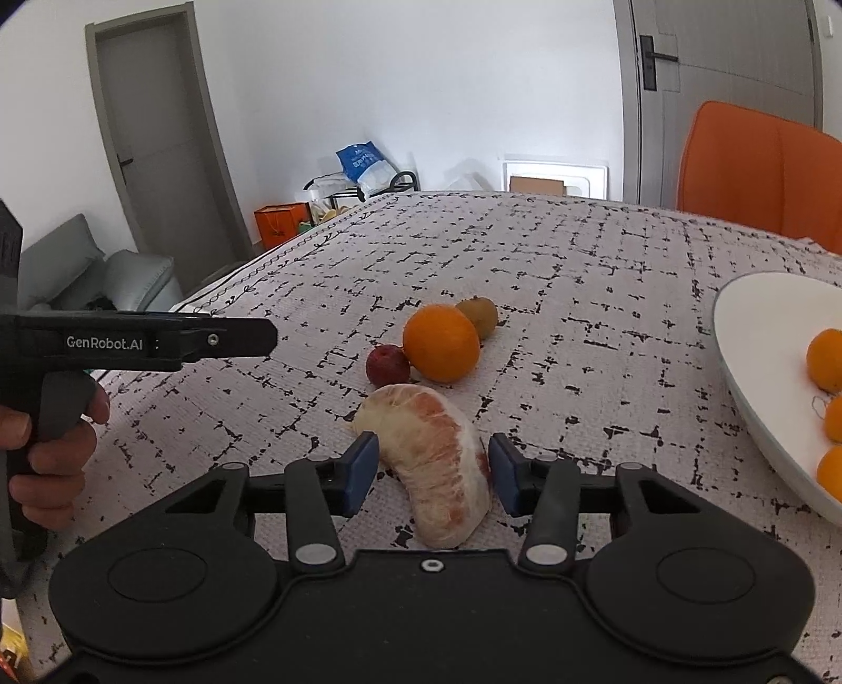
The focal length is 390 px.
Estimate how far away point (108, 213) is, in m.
1.606
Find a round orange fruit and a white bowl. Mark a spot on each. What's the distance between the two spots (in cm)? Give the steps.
Round orange fruit: at (440, 338), depth ≈ 19.7 cm
White bowl: at (767, 317), depth ≈ 17.8 cm
Gap across the image ≈ 20.6 cm
Depth gap = 19.7 − 17.8 = 1.9 cm
Straight-line distance = √(gap across the image² + depth gap²) = √(20.6² + 1.9²) = 20.7 cm
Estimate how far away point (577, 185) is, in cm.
148.4
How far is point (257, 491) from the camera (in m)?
0.082
